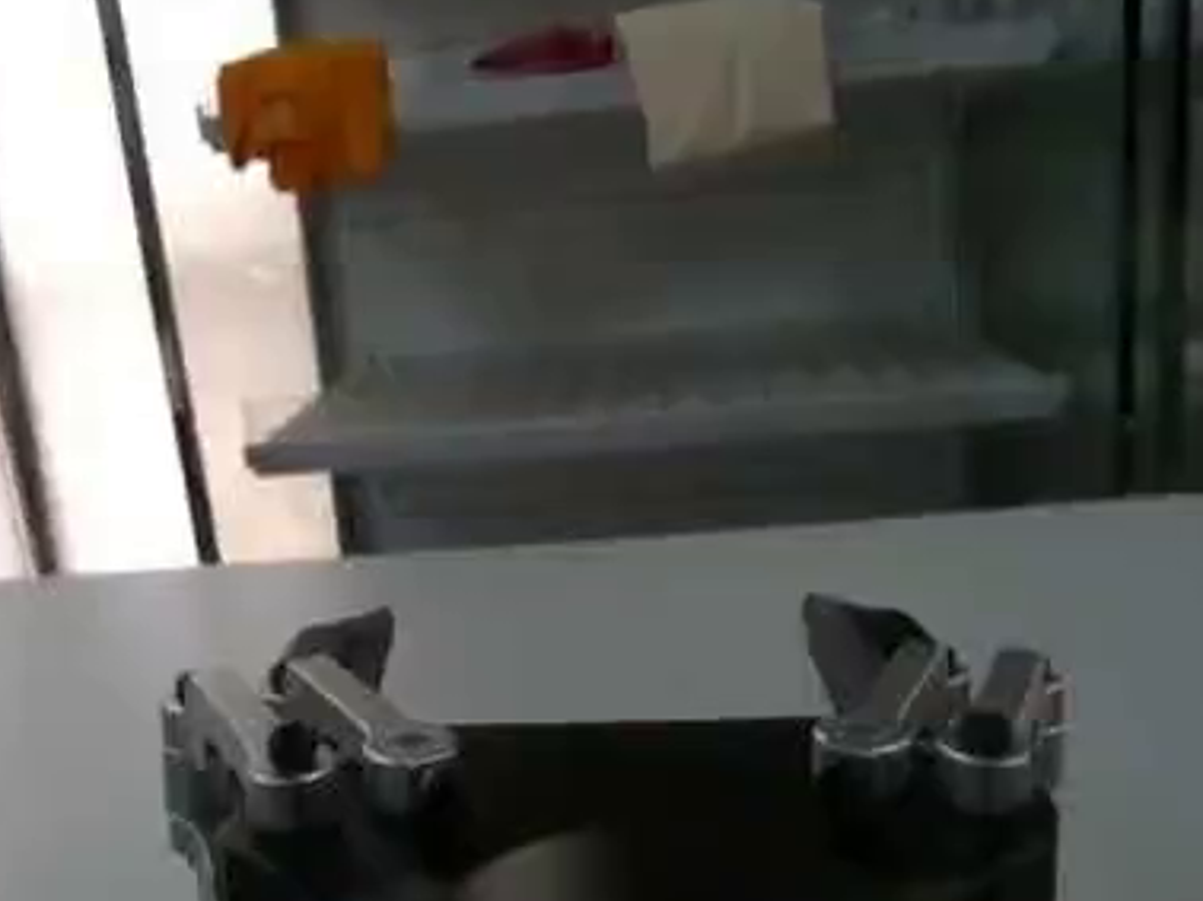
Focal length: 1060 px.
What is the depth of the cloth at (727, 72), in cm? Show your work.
Physical size ≈ 19.2 cm
Edge pixels: (637, 90), (824, 53)
Size in the image = √((824 - 637)² + (90 - 53)²) = 191 px
Distance from the camera = focal length · physical size / size in the image = 1060 · 19.2 / 191 = 106.6 cm
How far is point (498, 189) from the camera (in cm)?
148.0
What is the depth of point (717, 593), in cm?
53.7
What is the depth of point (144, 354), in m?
1.85
